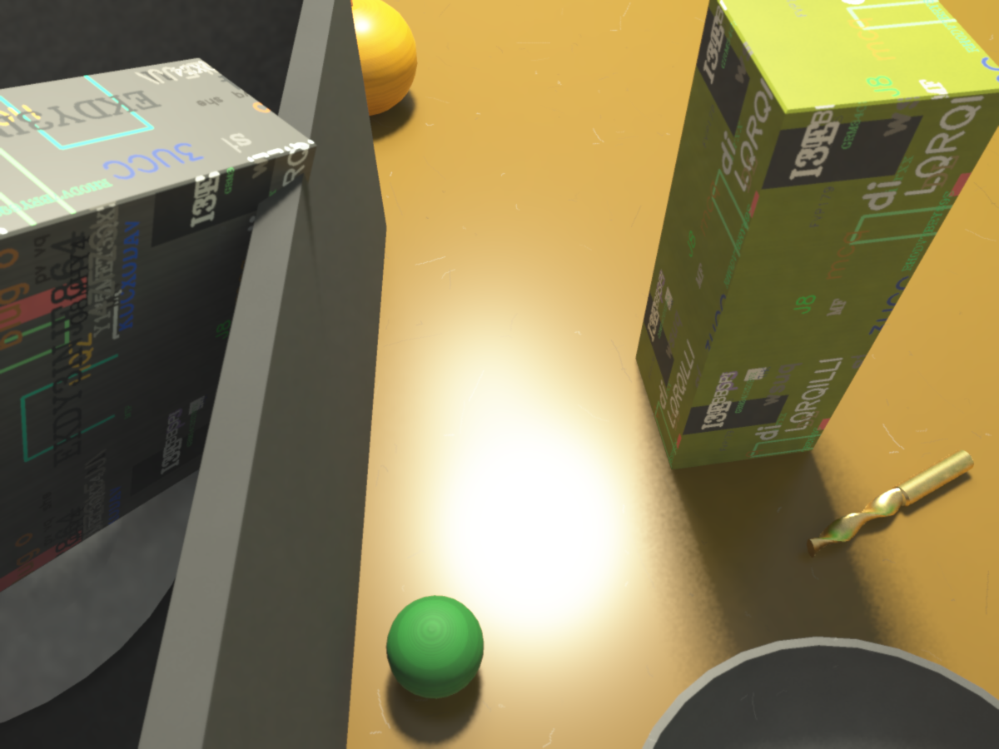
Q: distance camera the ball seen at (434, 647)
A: about 31 centimetres
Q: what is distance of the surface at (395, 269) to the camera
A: about 49 centimetres
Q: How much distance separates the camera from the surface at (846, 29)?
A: about 26 centimetres
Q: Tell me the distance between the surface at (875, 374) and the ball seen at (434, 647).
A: about 28 centimetres
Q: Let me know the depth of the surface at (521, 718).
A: about 33 centimetres
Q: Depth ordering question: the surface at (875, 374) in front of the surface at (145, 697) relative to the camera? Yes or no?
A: no
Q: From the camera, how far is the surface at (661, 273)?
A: about 38 centimetres
